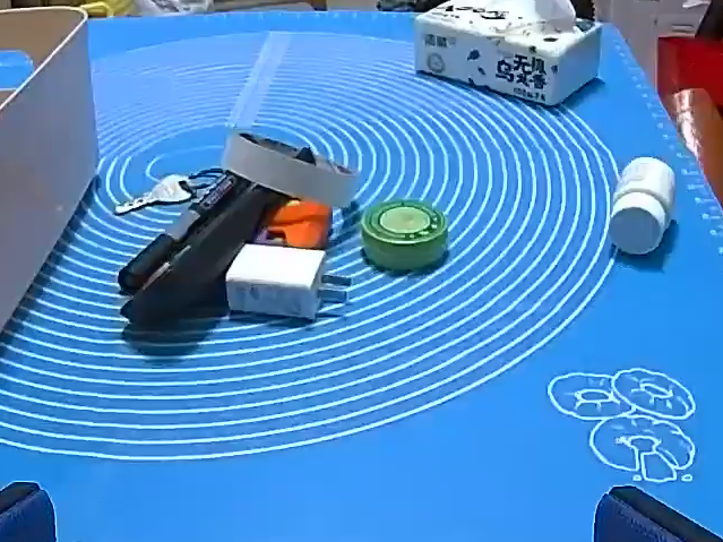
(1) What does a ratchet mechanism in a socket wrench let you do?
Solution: It lets you keep tightening or loosening a fastener by swinging the handle back and forth without lifting the wrench off it.
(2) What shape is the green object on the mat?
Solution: The green object is round, like a short, flat cylinder.
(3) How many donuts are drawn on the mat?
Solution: There are three donuts drawn on the mat.
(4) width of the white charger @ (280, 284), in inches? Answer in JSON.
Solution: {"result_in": 2.0}
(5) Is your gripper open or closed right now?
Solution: My gripper is open, with its two fingers far apart at the bottom corners of the view.
